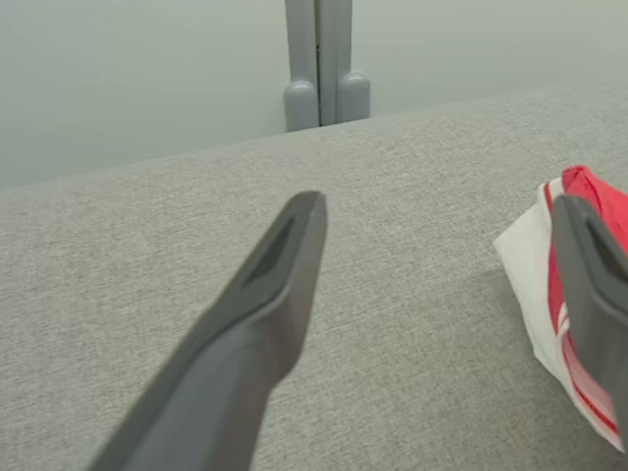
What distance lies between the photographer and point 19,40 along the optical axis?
0.569 metres

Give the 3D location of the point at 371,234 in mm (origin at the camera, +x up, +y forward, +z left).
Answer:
(1, 317, -32)

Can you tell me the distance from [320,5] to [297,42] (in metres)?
0.050

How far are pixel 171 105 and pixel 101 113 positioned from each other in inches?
2.80

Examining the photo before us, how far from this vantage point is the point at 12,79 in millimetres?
593

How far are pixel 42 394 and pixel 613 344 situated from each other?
24.5 centimetres

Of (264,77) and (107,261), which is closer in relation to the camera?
(107,261)

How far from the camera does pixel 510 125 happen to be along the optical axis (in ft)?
1.329

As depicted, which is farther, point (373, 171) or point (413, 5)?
point (413, 5)

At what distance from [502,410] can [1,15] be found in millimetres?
552

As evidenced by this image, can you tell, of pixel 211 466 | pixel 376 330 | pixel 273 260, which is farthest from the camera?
pixel 376 330

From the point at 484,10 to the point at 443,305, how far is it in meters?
0.529

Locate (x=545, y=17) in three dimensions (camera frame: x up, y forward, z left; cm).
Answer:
(29.6, 70.3, -31.1)

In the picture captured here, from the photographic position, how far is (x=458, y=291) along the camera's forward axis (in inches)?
11.21

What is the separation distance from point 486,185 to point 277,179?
0.132 m

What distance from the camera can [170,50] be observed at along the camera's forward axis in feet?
2.011

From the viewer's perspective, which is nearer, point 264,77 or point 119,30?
point 119,30

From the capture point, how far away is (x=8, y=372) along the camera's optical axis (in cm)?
27.0

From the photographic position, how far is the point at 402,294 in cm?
28.5

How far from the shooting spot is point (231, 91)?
0.665 metres

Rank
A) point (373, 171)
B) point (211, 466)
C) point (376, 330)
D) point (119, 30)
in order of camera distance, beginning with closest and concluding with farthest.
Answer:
point (211, 466)
point (376, 330)
point (373, 171)
point (119, 30)

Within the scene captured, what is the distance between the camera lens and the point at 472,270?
0.293 metres

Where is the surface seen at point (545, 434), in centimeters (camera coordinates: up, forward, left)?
(-8.4, 23.1, -9.7)
